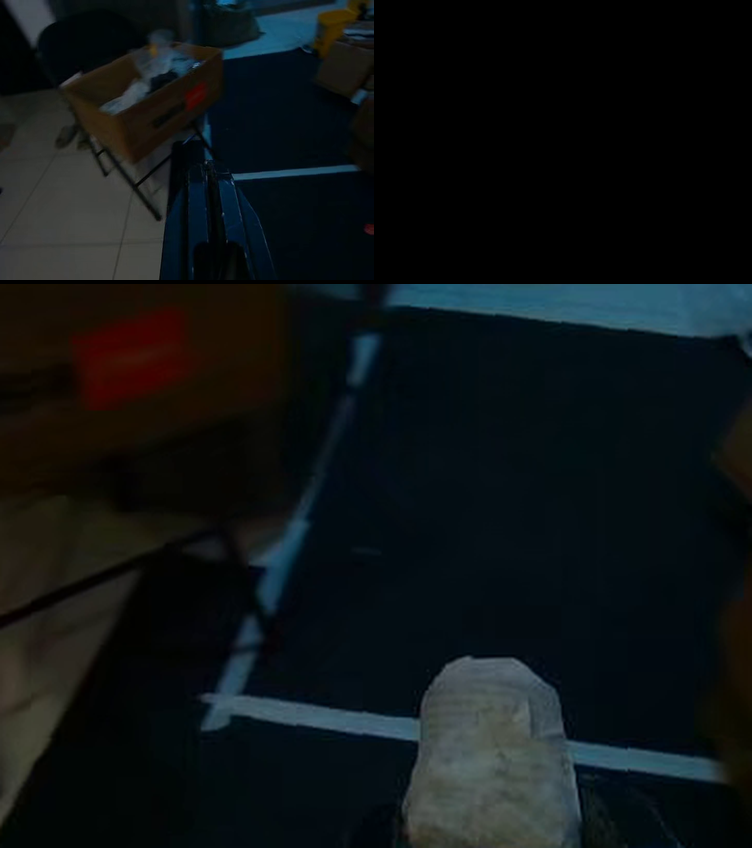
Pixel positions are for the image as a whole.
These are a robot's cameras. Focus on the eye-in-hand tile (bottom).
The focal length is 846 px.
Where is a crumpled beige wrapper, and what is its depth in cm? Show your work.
Location: (490, 769)
Edge pixels: (415, 765), (572, 765)
Size in pixels = 572 - 415 = 157 px
Physical size ~ 2.0 cm
Distance = focal length * physical size / size in pixels = 846 * 2.0 / 157 = 10.8 cm
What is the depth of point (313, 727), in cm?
106.3
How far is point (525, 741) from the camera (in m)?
0.11
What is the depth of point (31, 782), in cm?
99.6
